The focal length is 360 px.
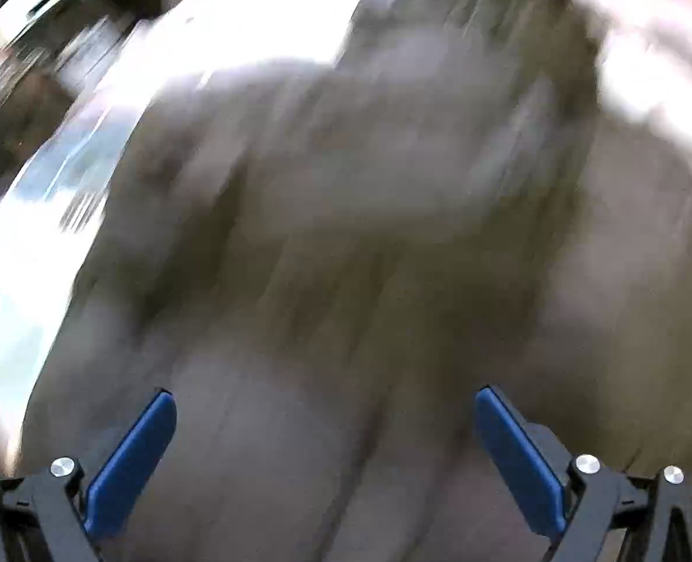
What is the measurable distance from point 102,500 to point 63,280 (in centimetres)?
43.5

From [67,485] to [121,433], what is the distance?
26mm

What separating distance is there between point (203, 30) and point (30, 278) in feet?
1.942

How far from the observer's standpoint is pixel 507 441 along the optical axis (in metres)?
0.090

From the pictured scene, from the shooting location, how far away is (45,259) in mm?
385

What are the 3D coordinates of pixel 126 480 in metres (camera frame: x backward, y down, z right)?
(-0.071, 0.052, -0.057)

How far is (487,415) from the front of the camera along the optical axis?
103 mm

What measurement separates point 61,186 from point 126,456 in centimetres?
61.2

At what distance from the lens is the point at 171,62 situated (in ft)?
1.771

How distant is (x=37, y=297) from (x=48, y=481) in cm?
46.4

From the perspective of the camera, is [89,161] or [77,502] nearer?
[77,502]

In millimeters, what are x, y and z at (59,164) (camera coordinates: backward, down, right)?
(-493, -226, -536)

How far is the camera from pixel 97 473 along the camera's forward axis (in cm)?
6.1

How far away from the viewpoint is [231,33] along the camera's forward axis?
1.780 ft

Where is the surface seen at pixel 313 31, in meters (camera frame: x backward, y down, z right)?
(-0.488, -0.412, -0.047)

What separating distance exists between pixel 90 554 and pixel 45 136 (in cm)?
129.3

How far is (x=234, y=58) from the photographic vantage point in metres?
0.494

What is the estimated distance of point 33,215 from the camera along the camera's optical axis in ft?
1.460

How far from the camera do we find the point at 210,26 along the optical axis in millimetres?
586
